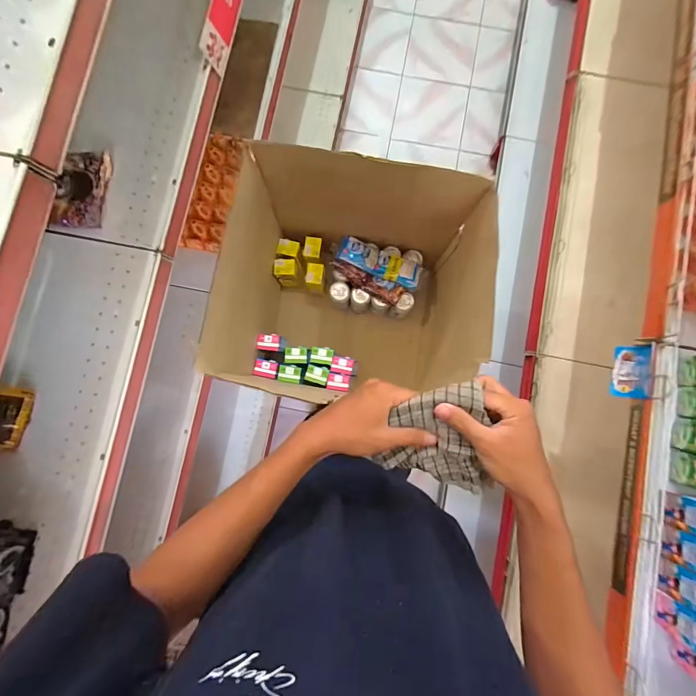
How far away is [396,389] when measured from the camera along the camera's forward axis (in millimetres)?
387

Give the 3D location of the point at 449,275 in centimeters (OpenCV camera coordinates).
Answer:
(23.1, -16.5, 80.8)

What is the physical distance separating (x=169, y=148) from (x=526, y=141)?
4.493 ft

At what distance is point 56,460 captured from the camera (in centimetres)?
53.6

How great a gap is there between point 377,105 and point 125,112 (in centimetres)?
125.8

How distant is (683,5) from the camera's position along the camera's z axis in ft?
2.333

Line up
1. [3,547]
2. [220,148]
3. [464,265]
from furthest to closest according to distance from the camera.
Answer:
[220,148]
[464,265]
[3,547]

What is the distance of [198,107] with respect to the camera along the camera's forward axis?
1.963 ft

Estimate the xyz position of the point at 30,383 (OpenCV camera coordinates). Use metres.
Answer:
(-0.497, 0.055, 0.552)

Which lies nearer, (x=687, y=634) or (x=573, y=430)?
(x=687, y=634)

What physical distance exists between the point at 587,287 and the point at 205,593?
1172 mm

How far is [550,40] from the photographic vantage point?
4.454 ft

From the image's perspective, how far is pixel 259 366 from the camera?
817mm

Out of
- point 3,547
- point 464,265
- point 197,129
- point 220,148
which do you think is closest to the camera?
point 3,547

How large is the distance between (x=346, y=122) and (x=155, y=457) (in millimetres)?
1479

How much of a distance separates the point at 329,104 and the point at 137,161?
100.7cm

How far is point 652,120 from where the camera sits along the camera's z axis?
0.989 meters

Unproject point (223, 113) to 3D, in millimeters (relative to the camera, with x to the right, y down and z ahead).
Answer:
(-304, -573, 863)

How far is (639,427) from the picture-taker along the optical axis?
25.09 inches

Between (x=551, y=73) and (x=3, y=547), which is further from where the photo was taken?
(x=551, y=73)

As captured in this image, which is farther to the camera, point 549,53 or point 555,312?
point 549,53

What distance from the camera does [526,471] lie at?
13.27 inches

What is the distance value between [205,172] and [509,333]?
1077 mm
